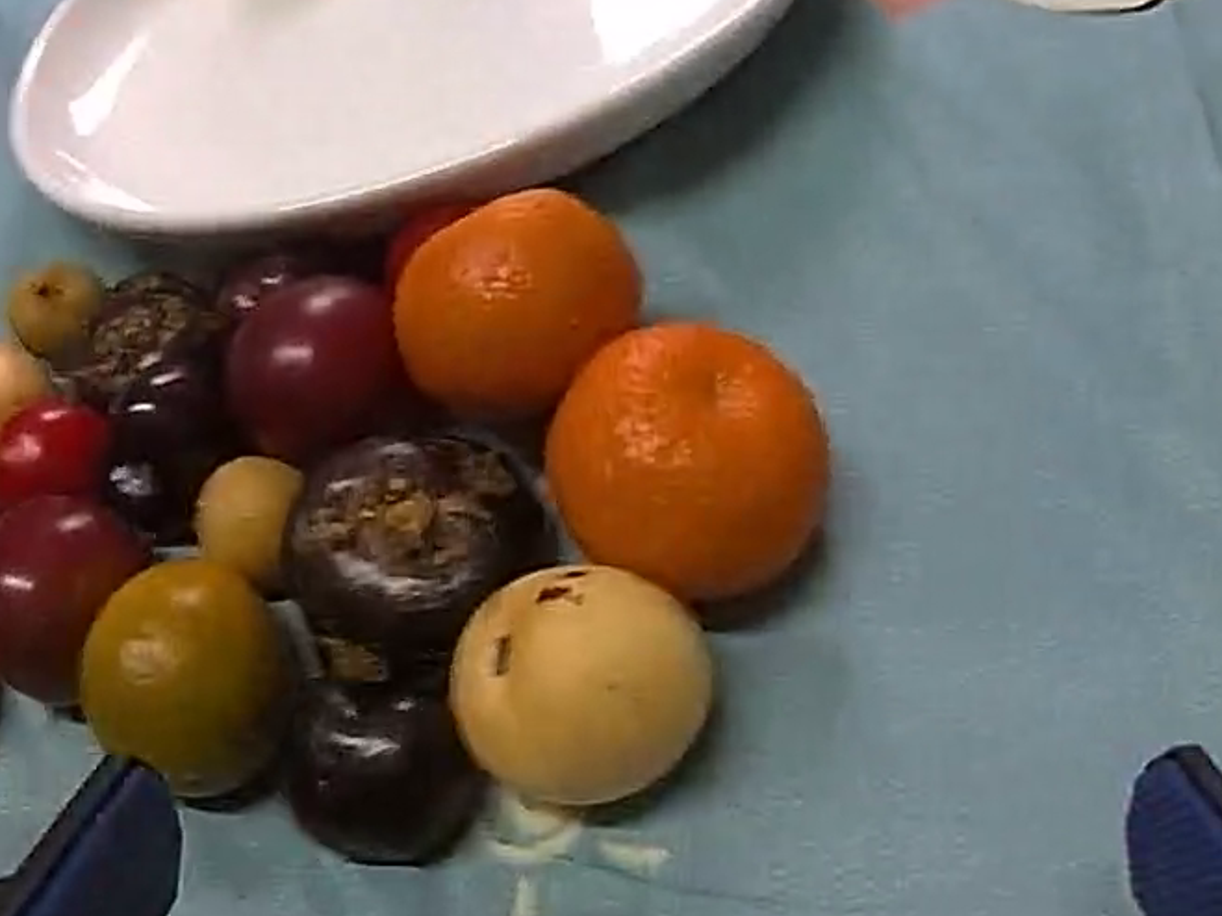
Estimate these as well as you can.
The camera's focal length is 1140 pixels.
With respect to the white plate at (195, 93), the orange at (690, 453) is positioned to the right in the frame.
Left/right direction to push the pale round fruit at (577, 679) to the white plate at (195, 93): left.
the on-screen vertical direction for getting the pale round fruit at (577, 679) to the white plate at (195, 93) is up
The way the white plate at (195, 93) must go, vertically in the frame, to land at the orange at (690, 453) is down.
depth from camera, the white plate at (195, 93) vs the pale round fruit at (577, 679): farther
